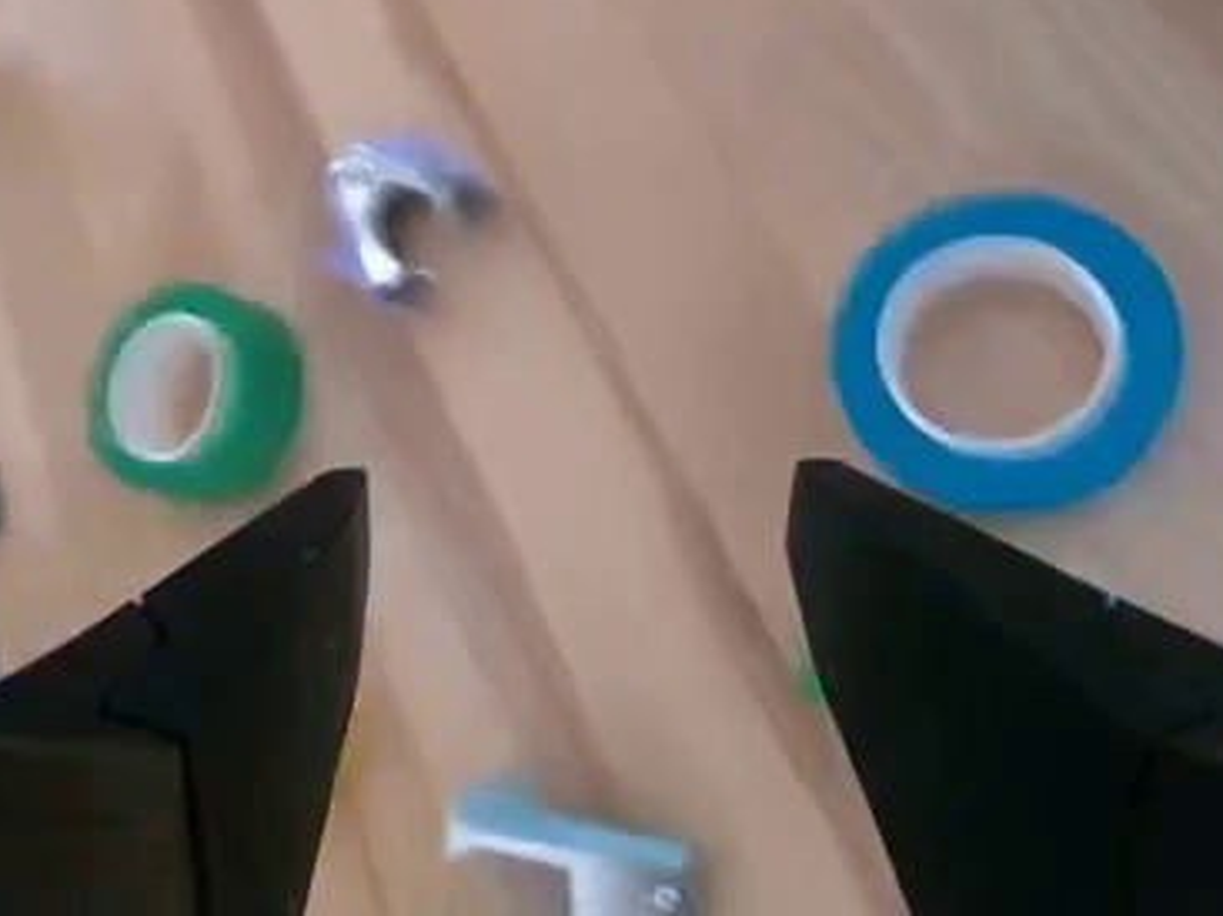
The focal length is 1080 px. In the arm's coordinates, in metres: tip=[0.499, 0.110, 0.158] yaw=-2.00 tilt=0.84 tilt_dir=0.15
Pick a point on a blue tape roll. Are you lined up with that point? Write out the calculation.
Blue tape roll: at (997, 232)
Where the gripper would land if it went straight down: (887, 591)
Offset right in the picture ~ 0.034 m
Offset up in the picture ~ 0.067 m
Picture right, in the arm's axes = (cos(yaw), sin(yaw)) = (cos(-2.00), sin(-2.00)) = (-0.416, -0.909)
Picture up, in the arm's axes = (-sin(yaw), cos(yaw)) = (0.909, -0.416)
Move = offset right * picture right + offset up * picture up = 0.034 * (-0.416, -0.909) + 0.067 * (0.909, -0.416) = (0.047, -0.059) m
Goal = tip + move = (0.499, 0.110) + (0.047, -0.059) = (0.546, 0.051) m
Distance to move = sqrt(0.047**2 + (-0.059)**2) = 0.075 m
Lined up (within 0.02 m)? 0.075 >= 0.02, so no
